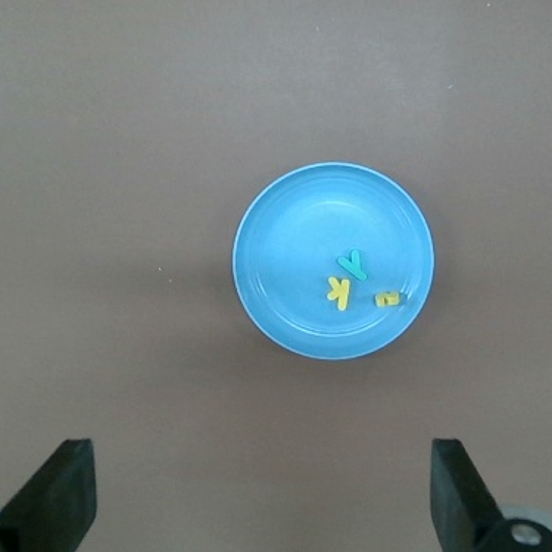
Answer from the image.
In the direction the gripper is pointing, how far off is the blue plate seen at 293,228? ~41.8 cm
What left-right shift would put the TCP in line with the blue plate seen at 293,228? 0.3 cm to the right
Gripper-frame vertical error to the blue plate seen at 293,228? 3.3 cm up
